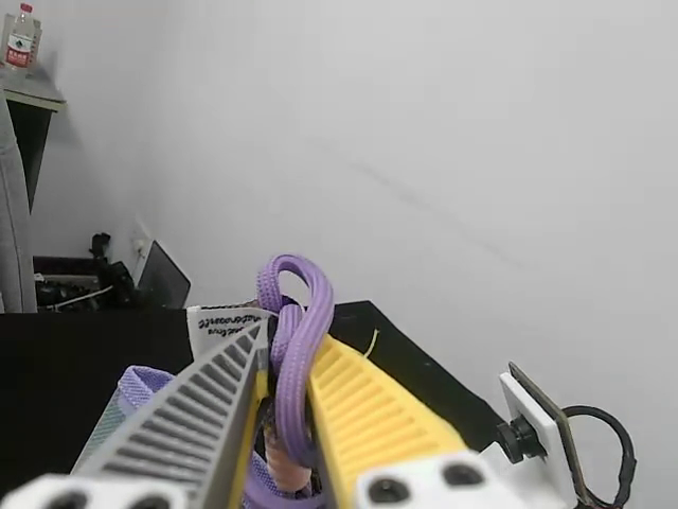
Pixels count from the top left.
Seen from the camera, of the point at (623, 202) and the point at (342, 413) the further one is the point at (623, 202).
The camera is separated from the point at (450, 318) by 80 cm.
In this image, the depth of the point at (175, 135) is roughly 141 cm.
In the real scene, the point at (532, 337) and the point at (342, 413) are separated by 69 cm, point to point.
